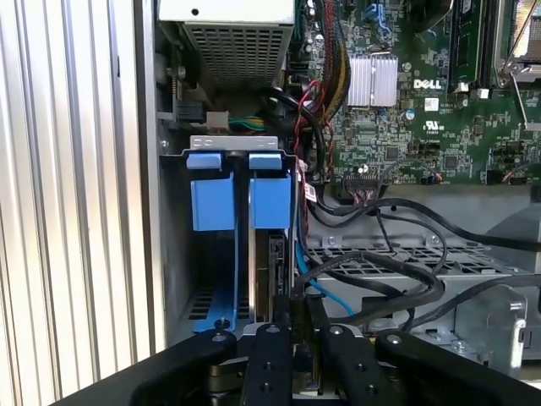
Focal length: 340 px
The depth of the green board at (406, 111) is 302 mm.
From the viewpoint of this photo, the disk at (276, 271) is 183 mm away.
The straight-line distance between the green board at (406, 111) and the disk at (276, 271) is 209 mm.
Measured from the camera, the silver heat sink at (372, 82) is 296 mm away.
